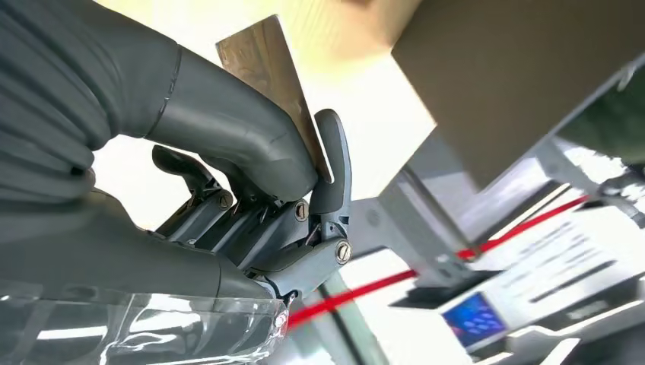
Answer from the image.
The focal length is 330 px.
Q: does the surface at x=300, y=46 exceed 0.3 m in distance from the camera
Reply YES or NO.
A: YES
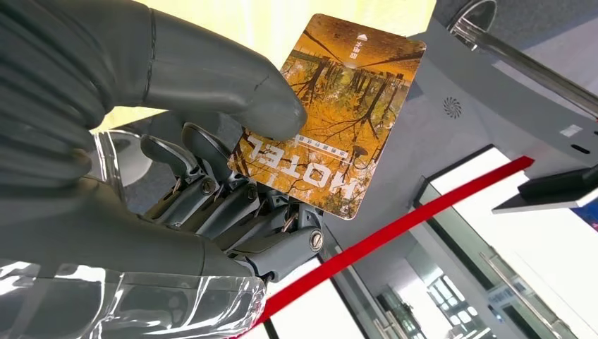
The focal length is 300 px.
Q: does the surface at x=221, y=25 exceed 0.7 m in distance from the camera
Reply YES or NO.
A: NO
